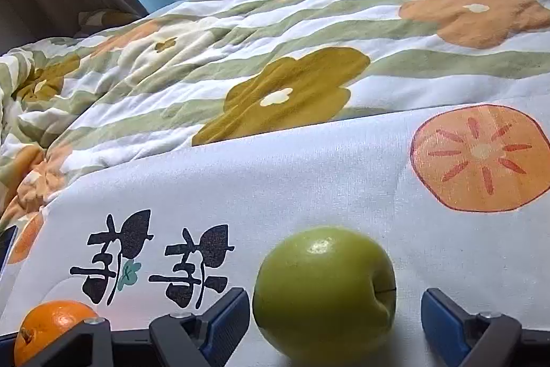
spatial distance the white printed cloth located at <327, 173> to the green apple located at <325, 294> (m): 0.117
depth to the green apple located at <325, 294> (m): 0.114
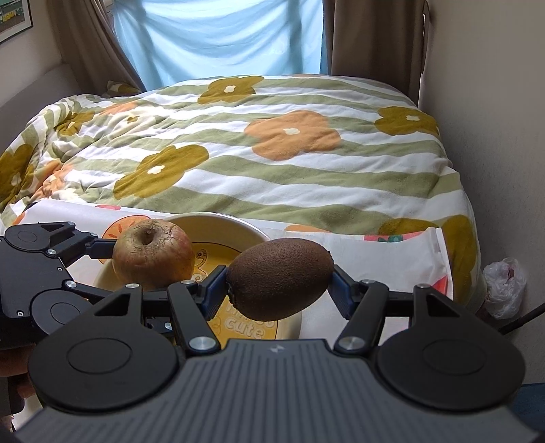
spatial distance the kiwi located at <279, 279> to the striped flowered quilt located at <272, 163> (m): 0.545
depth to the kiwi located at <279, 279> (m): 0.115
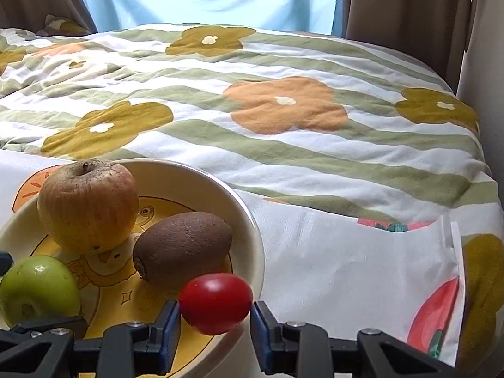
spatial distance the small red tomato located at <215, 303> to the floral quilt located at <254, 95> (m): 0.700
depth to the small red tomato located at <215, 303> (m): 0.135
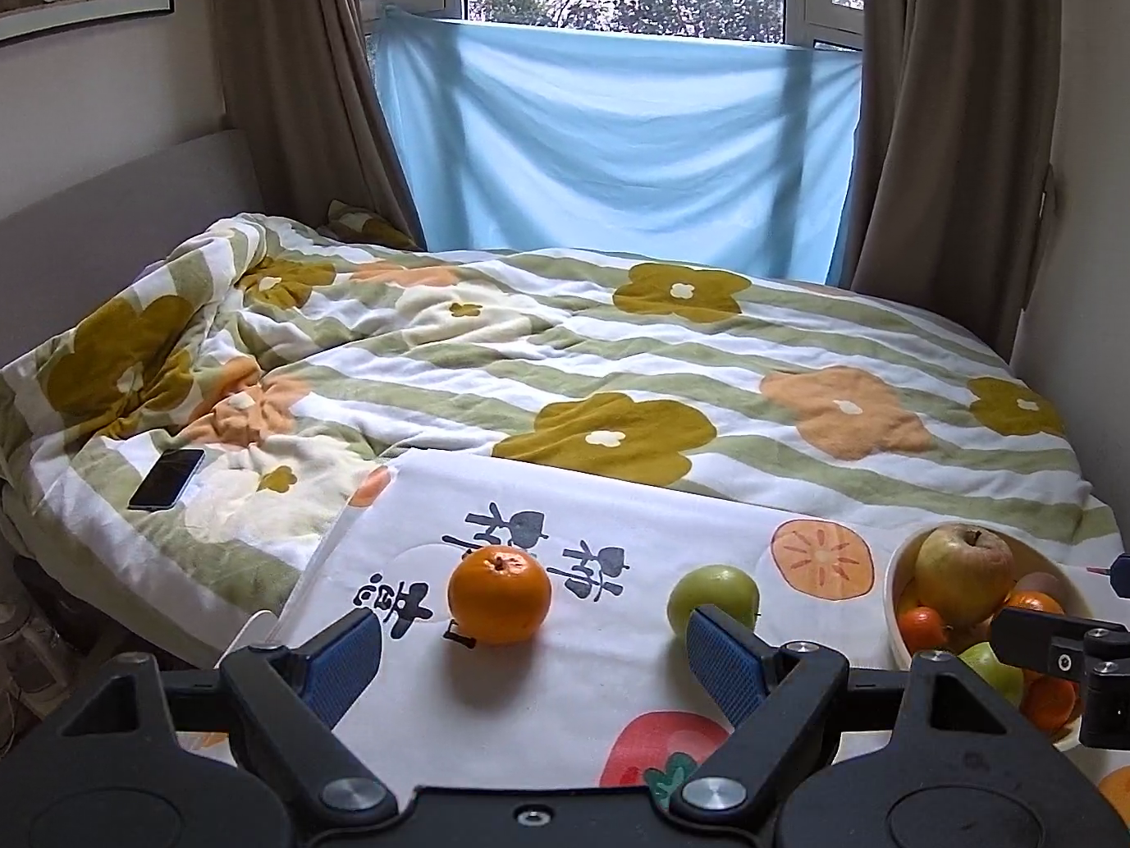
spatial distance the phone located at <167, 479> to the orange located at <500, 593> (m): 0.674
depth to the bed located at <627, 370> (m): 0.970
